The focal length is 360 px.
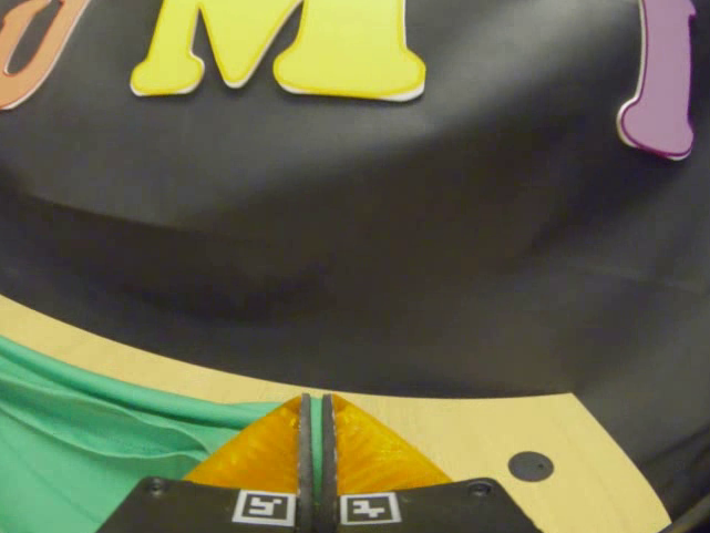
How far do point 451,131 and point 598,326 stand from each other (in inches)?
12.65

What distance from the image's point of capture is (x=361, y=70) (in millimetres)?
279

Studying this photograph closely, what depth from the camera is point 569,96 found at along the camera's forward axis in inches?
10.18

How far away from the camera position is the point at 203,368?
0.390 metres

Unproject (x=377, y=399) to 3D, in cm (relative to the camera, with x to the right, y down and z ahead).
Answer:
(2.9, 17.8, 39.0)

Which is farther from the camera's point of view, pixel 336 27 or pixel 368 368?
pixel 368 368

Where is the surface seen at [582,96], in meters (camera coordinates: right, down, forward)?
(0.232, -0.182, 0.256)

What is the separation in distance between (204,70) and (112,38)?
182 mm

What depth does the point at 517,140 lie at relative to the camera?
287 millimetres

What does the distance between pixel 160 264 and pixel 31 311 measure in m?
0.295

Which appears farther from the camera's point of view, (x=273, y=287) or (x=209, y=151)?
(x=273, y=287)

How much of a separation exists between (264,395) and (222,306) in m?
0.126

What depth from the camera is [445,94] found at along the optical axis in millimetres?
277

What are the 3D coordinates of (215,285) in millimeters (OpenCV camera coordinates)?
(-156, 26, 375)

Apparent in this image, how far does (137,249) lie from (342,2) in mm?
389

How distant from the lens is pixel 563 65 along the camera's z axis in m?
0.245

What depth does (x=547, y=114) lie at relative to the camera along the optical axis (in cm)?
27.1

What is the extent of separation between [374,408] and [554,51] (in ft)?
1.536

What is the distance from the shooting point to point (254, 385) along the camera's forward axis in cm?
38.4

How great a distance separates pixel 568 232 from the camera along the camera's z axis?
0.321 metres
